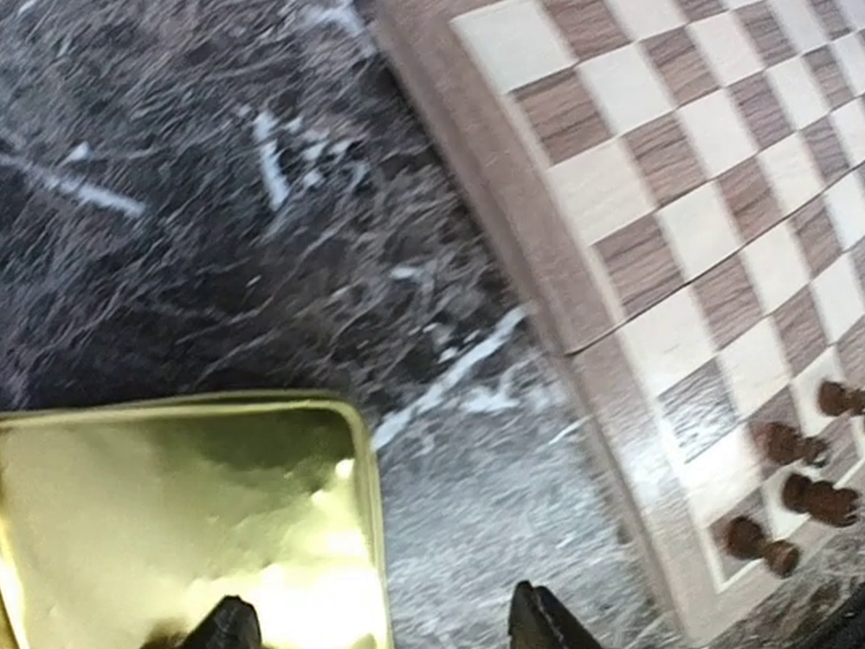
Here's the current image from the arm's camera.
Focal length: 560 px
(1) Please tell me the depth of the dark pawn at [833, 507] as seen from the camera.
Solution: 14.6 centimetres
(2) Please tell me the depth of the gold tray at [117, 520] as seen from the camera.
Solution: 19.2 centimetres
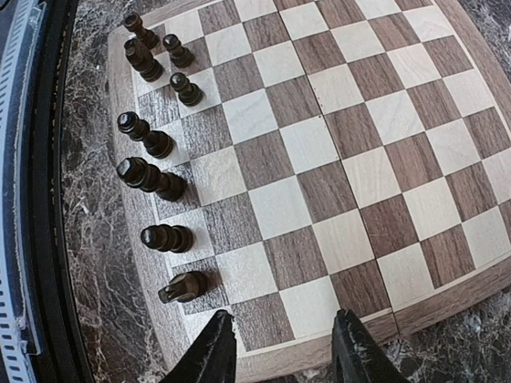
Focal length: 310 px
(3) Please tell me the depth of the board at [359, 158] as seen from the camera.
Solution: 18.2 centimetres
